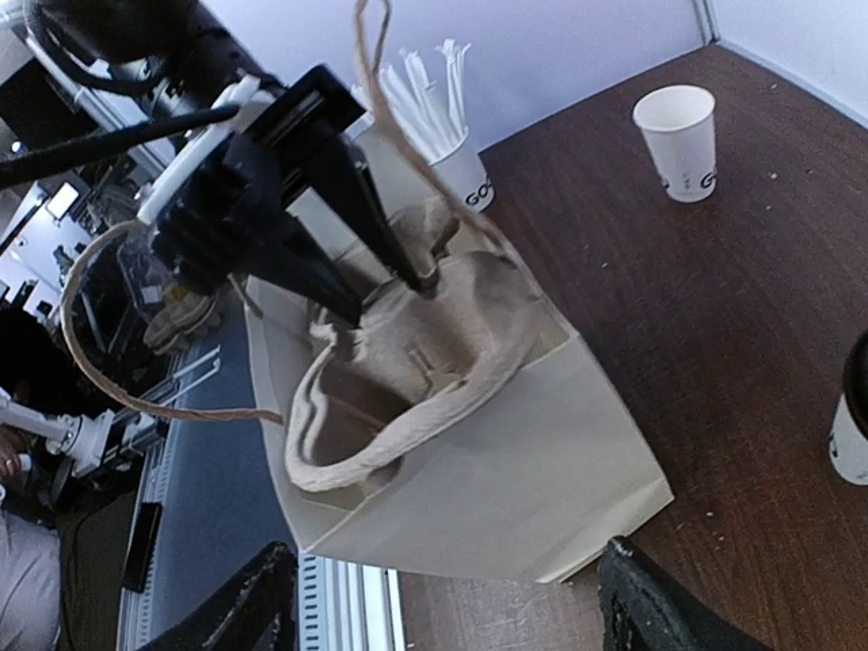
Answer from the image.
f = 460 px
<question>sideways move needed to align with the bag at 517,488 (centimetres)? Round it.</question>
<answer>3 centimetres to the right.</answer>
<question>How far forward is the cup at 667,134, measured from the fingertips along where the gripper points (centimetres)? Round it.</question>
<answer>37 centimetres.</answer>
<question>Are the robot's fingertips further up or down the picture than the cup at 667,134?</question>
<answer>Down.</answer>
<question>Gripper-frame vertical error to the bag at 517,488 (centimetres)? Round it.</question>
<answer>5 centimetres down.</answer>
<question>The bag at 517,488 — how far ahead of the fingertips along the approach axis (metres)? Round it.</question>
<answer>0.08 metres.</answer>
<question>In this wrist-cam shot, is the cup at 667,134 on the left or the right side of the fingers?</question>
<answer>Right.</answer>
